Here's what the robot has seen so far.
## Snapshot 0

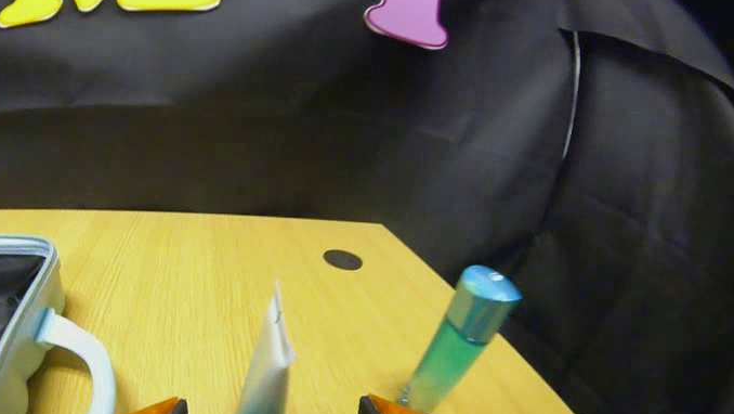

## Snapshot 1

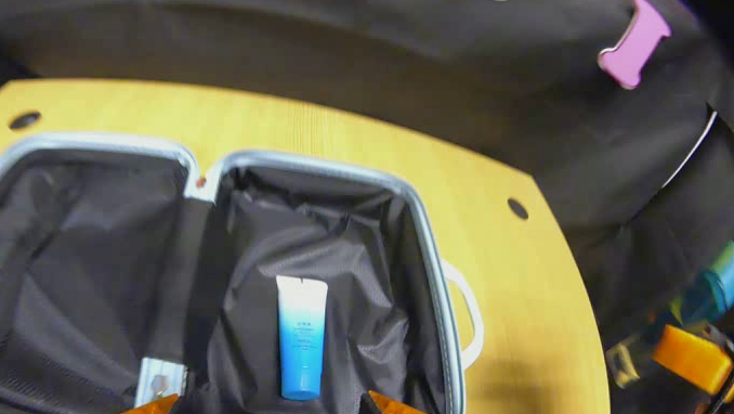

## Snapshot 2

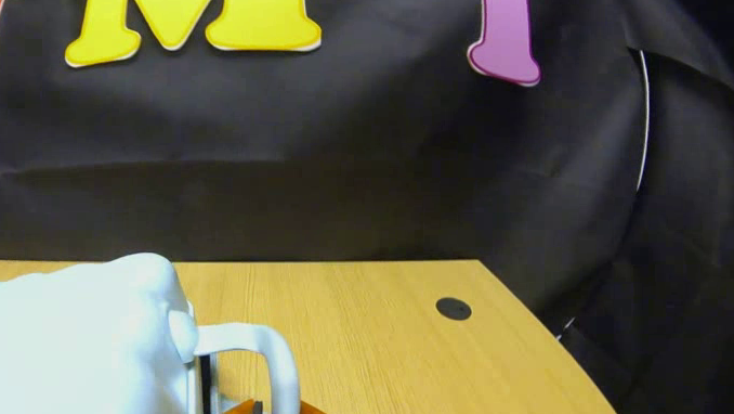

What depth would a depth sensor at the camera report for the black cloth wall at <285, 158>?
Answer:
Looks like 44.0 cm.
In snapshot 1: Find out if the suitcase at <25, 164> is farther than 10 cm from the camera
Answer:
yep
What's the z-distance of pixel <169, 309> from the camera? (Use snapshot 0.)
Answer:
Roughly 25.2 cm.
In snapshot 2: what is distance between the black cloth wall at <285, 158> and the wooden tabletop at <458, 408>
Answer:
Approximately 39.2 cm.
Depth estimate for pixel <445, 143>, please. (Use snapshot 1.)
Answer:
Looks like 65.5 cm.
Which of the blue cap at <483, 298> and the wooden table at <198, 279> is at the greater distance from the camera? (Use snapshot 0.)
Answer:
The wooden table.
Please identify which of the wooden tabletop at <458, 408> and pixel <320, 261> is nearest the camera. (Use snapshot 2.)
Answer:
The wooden tabletop at <458, 408>.
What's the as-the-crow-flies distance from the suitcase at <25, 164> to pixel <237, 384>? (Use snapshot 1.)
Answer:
Roughly 31.9 cm.
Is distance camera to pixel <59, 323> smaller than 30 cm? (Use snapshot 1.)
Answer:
yep
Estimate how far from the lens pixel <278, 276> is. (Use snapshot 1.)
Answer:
30.1 cm, roughly.
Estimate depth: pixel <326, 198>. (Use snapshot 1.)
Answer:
It's 37.8 cm away.
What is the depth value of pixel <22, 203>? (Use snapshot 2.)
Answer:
The camera is 31.2 cm from pixel <22, 203>.
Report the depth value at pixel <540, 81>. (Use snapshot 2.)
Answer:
Its depth is about 52.1 cm.
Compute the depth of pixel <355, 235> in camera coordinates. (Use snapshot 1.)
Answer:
37.7 cm or so.
